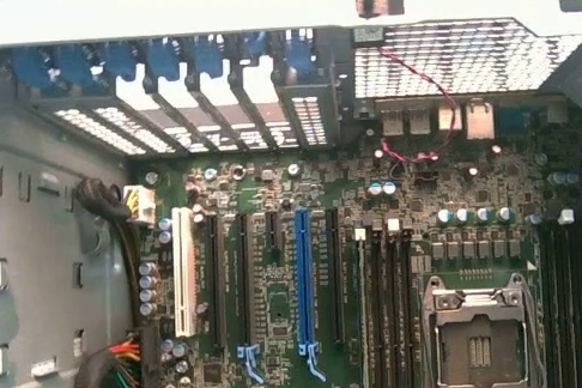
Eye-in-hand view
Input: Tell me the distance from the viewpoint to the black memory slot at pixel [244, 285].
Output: 12.6 inches.
